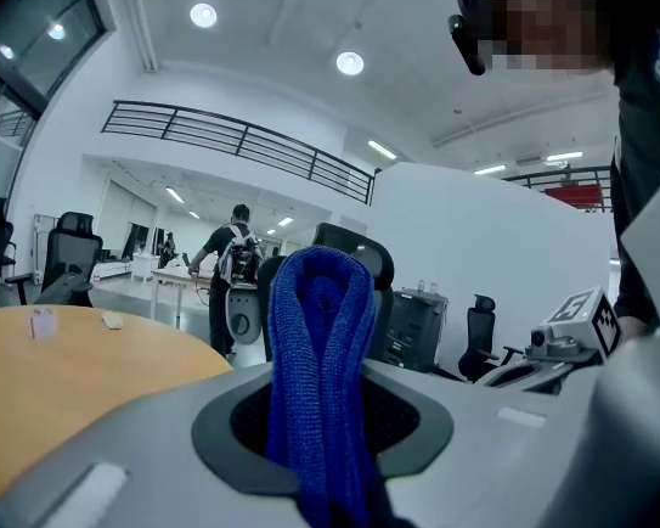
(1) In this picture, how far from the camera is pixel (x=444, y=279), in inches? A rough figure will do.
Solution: 91 in
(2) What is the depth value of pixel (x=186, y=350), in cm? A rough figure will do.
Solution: 46 cm
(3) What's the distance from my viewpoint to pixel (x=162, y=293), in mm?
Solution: 3256 mm
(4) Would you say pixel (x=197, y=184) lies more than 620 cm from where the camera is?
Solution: No
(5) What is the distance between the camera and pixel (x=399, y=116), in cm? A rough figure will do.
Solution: 428 cm
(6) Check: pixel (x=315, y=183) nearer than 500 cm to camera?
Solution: Yes
